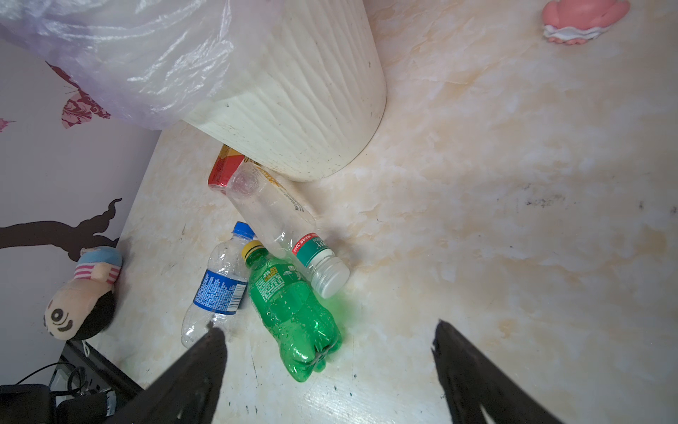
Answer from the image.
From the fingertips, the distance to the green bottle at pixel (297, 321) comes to 0.16 m.
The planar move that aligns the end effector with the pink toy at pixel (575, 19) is 0.23 m right and 0.13 m up.
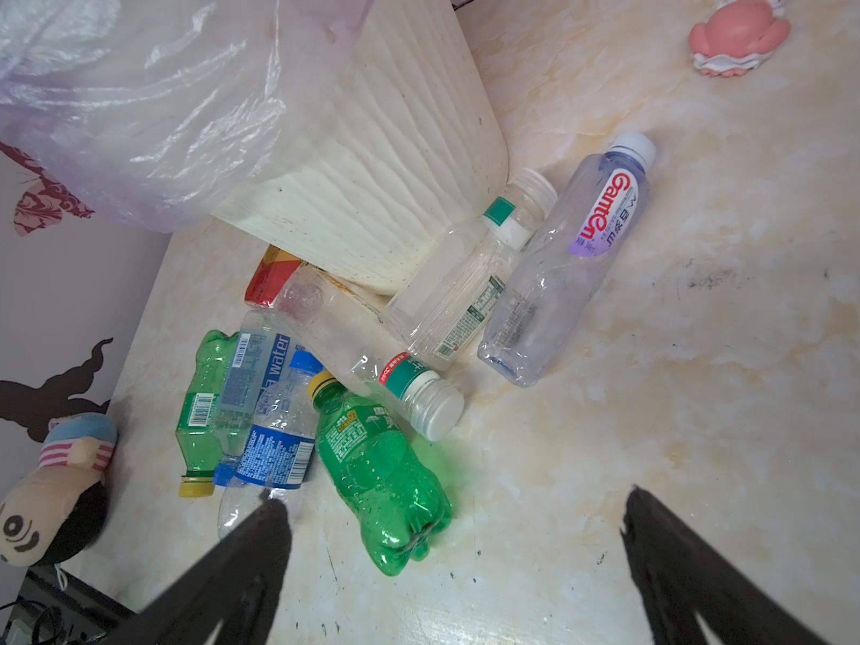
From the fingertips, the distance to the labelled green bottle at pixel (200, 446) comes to 0.39 m.
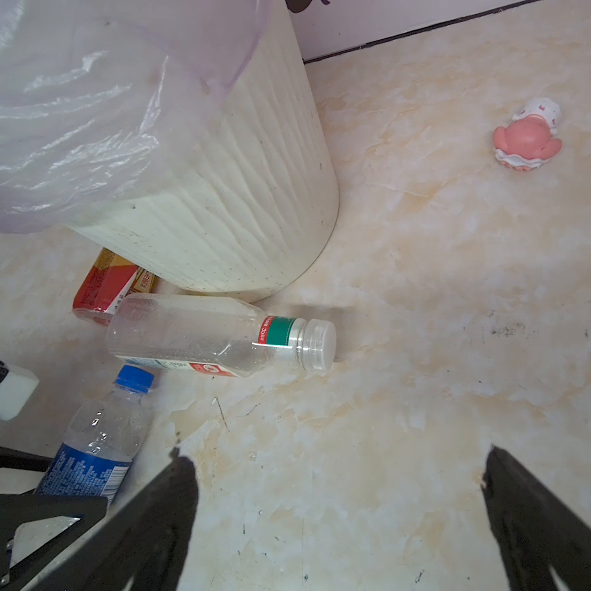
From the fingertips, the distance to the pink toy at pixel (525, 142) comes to 0.33 m.
